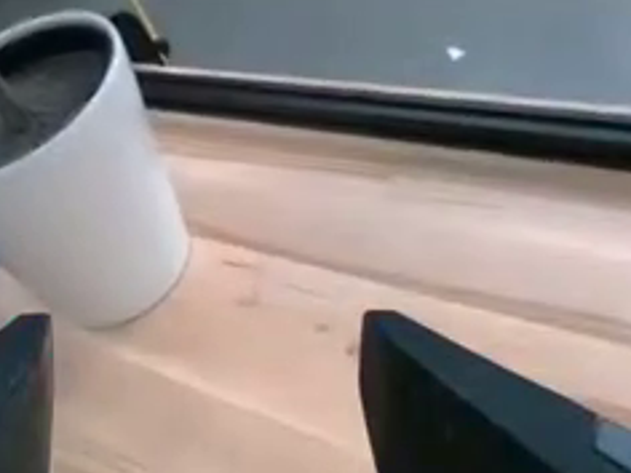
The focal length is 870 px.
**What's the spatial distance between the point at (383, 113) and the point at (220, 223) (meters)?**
0.114 m

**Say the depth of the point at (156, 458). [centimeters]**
42.1 cm

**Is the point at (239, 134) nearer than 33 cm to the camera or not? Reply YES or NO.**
NO

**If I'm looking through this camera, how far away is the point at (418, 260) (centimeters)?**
45.9 cm

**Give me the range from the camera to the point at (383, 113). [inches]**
20.5 in

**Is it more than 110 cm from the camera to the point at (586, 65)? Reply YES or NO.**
YES

